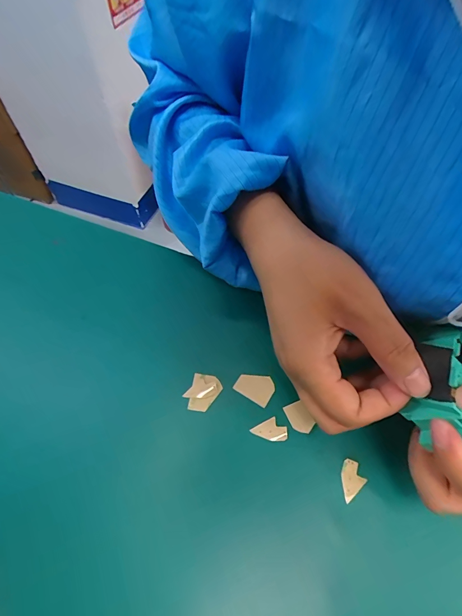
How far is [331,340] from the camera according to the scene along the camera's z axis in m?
0.18

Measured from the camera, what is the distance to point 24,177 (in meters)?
1.18

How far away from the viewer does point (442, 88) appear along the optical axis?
148mm

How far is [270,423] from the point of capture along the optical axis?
0.25m

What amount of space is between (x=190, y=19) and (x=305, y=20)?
0.09 m

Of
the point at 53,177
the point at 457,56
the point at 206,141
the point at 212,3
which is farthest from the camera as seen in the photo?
the point at 53,177

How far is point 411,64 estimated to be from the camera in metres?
0.15

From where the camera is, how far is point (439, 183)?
0.16m

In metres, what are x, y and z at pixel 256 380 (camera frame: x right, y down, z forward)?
(0.021, 0.058, 0.268)

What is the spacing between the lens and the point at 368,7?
0.14 m

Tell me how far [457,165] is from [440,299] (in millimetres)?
65

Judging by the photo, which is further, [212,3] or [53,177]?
[53,177]

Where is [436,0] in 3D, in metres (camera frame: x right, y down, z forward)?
(0.088, -0.132, 0.142)

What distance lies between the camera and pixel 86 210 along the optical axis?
1.32 meters

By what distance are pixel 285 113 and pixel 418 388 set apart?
0.17 metres

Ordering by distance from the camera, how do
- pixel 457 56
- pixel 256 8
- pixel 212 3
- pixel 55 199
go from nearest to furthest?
pixel 457 56
pixel 256 8
pixel 212 3
pixel 55 199

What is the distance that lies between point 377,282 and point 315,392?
0.237ft

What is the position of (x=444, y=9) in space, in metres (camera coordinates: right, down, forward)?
(0.091, -0.128, 0.142)

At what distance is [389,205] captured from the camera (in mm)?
168

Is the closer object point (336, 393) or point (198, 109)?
point (336, 393)

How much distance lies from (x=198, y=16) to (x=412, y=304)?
0.720 feet

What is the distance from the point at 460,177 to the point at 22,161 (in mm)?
1359
